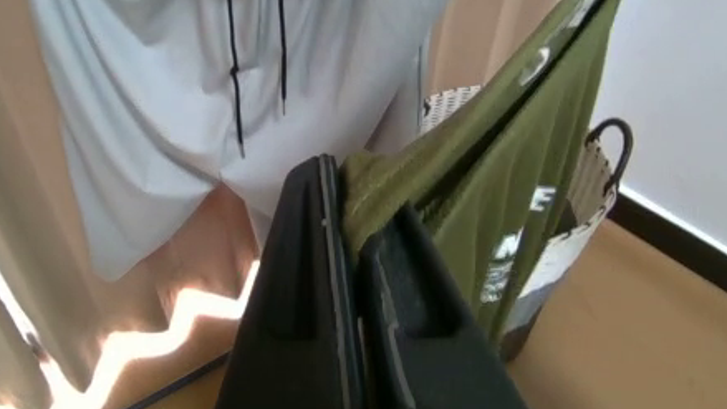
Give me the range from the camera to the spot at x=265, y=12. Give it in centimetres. I'd estimate 54.1 cm.
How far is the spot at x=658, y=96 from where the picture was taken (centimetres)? Somewhere near 131.0 cm.
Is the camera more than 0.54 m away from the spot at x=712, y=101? Yep.
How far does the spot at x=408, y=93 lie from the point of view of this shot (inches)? 23.0 in from the camera.
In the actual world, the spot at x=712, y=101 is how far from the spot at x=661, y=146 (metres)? Somewhere around 0.151 m.
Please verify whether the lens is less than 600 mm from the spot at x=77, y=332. Nope.
